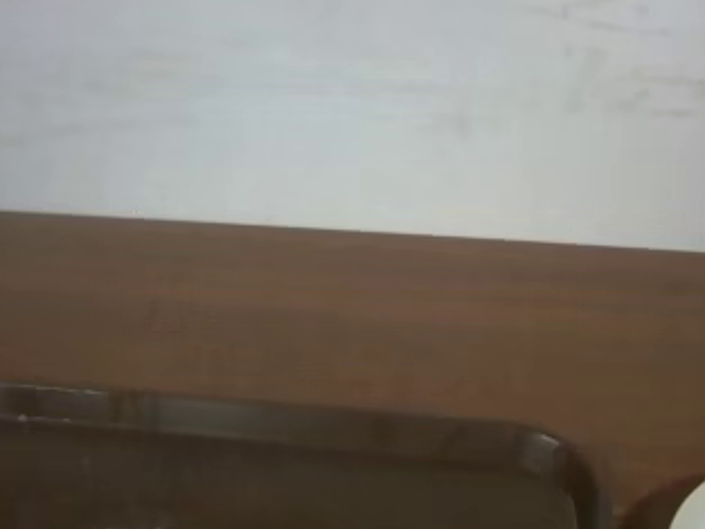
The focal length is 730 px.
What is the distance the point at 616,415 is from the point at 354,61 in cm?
35.0

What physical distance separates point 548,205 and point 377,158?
0.150 meters

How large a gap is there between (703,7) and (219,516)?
0.475 meters

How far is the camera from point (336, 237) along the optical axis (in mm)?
649

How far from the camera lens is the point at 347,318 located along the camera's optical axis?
513 millimetres

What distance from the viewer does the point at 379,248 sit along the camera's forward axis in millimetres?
624

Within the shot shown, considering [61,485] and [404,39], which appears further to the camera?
[404,39]

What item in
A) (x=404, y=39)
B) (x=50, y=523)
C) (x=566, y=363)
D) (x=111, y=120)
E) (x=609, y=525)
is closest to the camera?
(x=609, y=525)

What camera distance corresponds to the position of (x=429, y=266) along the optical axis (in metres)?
0.586

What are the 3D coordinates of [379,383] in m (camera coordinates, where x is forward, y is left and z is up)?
(0.437, -0.017, -0.072)

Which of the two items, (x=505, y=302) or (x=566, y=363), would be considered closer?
(x=566, y=363)

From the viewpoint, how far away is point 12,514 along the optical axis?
34.9cm

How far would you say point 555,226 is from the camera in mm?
613

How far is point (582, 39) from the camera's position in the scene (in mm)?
549

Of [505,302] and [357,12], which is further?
[357,12]

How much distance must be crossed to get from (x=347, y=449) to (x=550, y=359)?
15.3cm

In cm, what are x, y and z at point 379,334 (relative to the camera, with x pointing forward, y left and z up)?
(49.1, -1.9, -4.7)

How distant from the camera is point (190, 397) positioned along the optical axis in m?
0.407

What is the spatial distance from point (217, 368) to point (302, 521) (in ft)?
0.504

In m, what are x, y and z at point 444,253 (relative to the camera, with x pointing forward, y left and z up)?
(0.608, -0.078, 0.009)

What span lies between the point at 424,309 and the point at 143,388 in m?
0.195

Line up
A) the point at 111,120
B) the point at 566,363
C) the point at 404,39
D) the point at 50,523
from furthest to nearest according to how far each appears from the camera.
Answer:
the point at 111,120, the point at 404,39, the point at 566,363, the point at 50,523

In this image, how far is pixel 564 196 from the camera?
0.601 m
